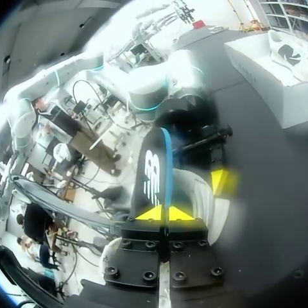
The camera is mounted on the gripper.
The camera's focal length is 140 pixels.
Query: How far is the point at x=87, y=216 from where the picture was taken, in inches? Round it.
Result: 32 inches
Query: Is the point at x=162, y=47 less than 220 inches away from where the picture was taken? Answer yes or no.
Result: yes
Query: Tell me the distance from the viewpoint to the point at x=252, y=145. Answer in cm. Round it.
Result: 21 centimetres
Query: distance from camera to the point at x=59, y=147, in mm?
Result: 2751 millimetres
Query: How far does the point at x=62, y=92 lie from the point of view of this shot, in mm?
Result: 4207 millimetres
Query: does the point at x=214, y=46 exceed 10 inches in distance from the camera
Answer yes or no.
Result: yes
